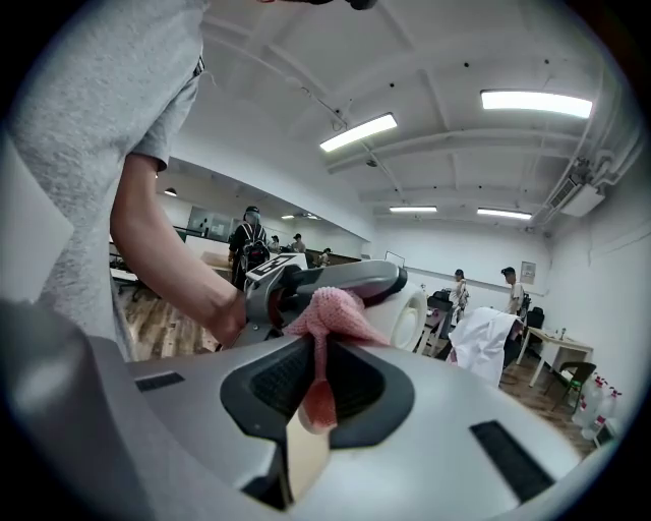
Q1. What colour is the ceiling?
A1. The ceiling is white.

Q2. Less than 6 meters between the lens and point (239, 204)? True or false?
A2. true

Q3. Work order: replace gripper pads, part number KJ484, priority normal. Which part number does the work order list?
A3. The work order lists part number KJ484.

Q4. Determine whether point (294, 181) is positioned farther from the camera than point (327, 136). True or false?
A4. true

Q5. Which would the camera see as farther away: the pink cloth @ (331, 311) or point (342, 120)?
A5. point (342, 120)

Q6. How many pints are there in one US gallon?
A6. Eight pints

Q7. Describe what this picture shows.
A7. A wide fisheye view from a gripper holding a pink item, with someone's arm close by on the left and several people in a large room with ceiling lights behind.

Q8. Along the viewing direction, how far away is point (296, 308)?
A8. 0.12 meters

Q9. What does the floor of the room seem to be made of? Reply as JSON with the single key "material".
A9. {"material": "wood"}

